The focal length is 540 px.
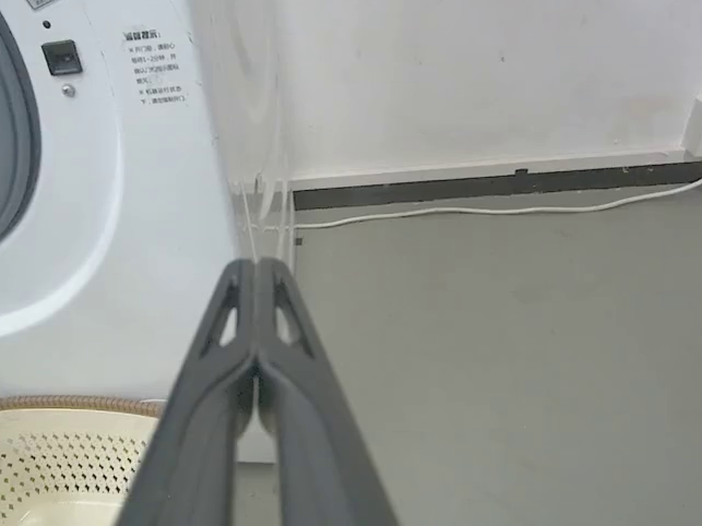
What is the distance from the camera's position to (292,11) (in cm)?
78.1

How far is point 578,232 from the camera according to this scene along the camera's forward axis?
0.930 m

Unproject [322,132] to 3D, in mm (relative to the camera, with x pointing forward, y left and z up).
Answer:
(903, 49, 221)

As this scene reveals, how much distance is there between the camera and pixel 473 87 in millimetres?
879

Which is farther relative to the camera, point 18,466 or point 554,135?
point 554,135

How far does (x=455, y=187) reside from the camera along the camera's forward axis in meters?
0.976

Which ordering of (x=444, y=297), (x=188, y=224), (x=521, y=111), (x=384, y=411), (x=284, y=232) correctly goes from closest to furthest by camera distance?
(x=188, y=224) → (x=384, y=411) → (x=284, y=232) → (x=444, y=297) → (x=521, y=111)

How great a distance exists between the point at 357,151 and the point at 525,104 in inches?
10.58

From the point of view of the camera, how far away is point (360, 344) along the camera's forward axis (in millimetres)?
763

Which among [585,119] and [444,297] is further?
[585,119]

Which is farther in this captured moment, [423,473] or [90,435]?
[423,473]

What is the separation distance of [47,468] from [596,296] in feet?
2.442

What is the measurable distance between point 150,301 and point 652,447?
0.554m

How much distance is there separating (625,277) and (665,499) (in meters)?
0.338

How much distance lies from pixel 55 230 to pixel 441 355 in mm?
515

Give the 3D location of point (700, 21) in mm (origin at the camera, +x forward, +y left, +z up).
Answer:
(849, -496, 349)

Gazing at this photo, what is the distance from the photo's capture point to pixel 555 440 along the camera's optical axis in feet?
2.136

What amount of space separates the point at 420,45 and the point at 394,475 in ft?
1.984

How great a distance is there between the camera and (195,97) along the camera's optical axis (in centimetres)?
32.3

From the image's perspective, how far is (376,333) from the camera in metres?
0.779

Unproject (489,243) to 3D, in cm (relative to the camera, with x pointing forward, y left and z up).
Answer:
(91.8, -21.6, 3.3)

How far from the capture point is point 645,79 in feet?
2.935

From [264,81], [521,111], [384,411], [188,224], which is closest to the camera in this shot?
[188,224]
